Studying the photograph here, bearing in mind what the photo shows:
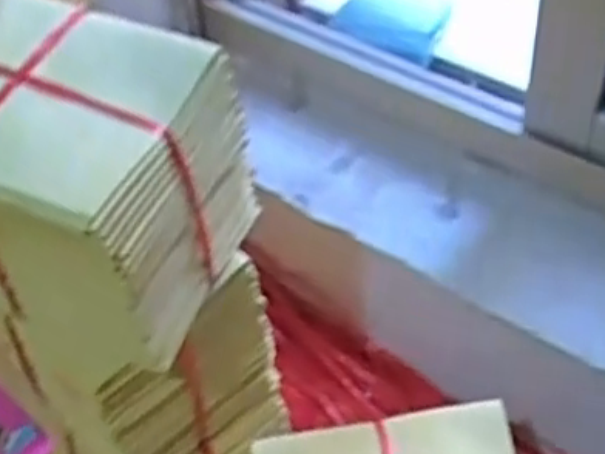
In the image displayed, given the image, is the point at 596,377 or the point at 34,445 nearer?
the point at 596,377

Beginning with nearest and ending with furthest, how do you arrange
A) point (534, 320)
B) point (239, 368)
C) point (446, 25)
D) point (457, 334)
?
point (239, 368), point (534, 320), point (457, 334), point (446, 25)

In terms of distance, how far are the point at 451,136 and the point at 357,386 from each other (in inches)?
8.36

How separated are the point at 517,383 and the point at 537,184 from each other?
15.0cm

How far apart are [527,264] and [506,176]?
0.268 feet

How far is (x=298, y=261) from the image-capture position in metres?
0.832

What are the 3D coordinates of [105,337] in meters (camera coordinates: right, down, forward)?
(-0.099, 0.056, 0.496)

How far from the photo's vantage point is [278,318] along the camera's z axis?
0.839 metres

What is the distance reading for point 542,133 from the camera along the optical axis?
27.99 inches

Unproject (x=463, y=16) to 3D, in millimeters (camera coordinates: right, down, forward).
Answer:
(174, -227, 1052)

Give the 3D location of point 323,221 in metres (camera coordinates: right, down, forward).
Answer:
(0.017, -0.004, 0.775)

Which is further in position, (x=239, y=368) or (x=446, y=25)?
(x=446, y=25)

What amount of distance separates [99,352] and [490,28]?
688 millimetres

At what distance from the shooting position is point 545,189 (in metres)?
0.736

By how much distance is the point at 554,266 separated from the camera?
69.9 cm

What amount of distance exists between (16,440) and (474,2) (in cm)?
61.0

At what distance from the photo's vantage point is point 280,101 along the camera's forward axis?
92.0 centimetres

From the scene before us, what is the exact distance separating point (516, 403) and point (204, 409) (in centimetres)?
26.4

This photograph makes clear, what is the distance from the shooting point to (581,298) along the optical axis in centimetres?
67.9

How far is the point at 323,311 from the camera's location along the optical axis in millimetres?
843

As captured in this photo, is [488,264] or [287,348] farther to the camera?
[287,348]

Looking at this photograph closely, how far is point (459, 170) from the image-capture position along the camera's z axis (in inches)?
30.42

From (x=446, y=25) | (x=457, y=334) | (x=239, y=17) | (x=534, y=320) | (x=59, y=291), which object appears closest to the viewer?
(x=59, y=291)
